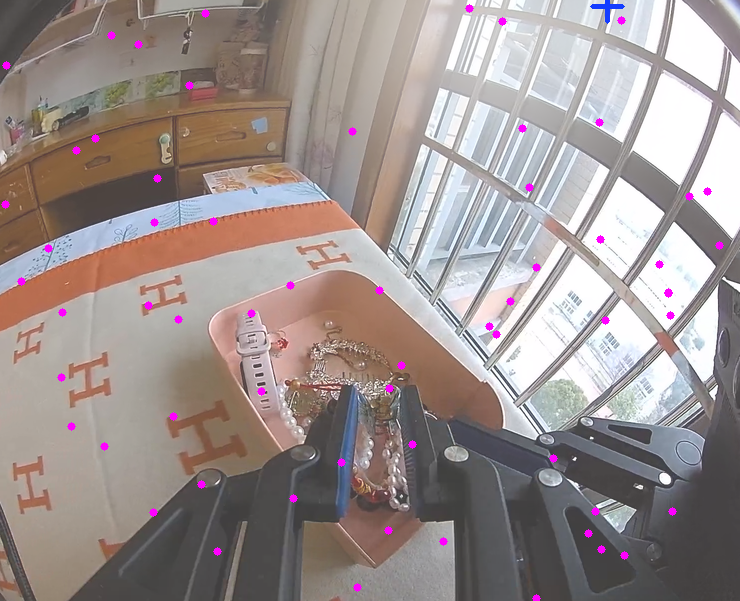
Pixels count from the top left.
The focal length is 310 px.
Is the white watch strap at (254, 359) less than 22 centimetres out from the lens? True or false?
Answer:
true
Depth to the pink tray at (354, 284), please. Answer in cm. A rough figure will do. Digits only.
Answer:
25
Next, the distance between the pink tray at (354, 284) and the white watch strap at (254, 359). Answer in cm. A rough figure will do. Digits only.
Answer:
11
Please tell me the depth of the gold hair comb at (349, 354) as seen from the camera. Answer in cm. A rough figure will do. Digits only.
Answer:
24
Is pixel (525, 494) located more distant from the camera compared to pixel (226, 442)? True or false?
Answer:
false
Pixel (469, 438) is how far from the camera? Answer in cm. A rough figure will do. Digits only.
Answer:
12
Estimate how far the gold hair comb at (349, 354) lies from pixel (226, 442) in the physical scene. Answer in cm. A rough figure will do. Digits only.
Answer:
11
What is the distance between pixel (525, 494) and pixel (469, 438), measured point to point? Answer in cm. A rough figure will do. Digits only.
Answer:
6
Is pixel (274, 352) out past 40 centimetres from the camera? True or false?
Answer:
false
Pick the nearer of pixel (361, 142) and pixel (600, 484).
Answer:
pixel (600, 484)
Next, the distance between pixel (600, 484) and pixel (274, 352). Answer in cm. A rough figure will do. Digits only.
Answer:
22
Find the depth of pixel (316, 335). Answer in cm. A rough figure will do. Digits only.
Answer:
25
